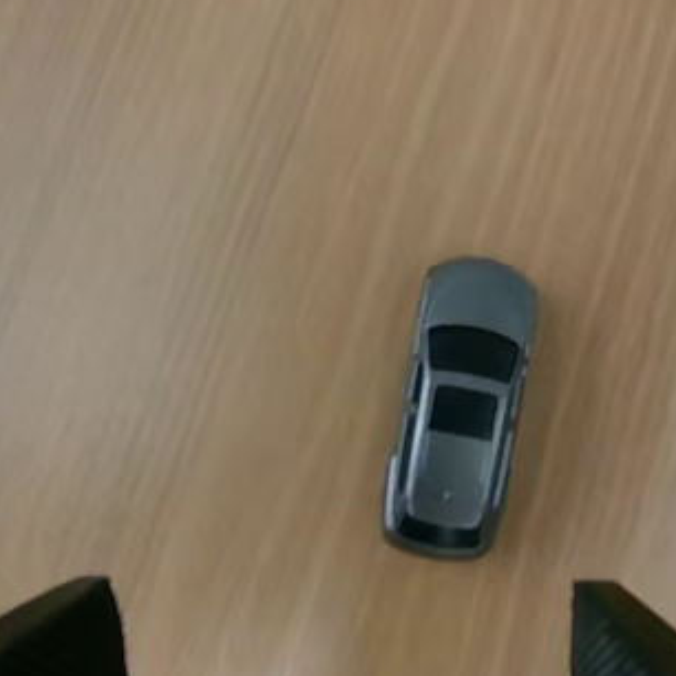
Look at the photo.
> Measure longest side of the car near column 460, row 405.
About 6.6 centimeters.
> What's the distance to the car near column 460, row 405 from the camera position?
About 18.1 centimeters.
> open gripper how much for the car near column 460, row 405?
About 2.4 centimeters.
